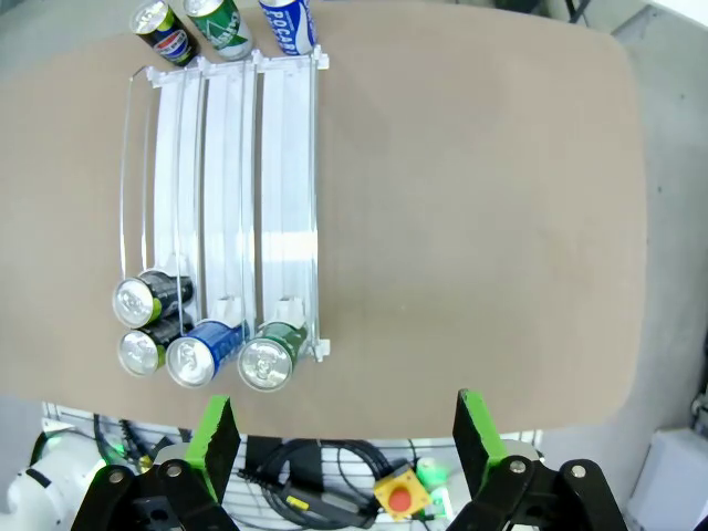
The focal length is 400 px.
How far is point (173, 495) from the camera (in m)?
0.08
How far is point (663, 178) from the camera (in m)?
1.32
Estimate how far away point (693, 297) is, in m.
1.37
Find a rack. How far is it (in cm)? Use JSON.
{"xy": [195, 113], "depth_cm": 46.8}
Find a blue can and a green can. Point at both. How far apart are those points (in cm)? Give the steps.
Blue can: pixel (289, 17), depth ≈ 36.5 cm
Green can: pixel (269, 356), depth ≈ 35.8 cm
Offset in the image plane ≈ 35.0 cm
Depth offset = 36.5 − 35.8 = 0.7 cm
Distance = √(offset in the image plane² + depth offset²) = √(35.0² + 0.7²) = 35.0 cm
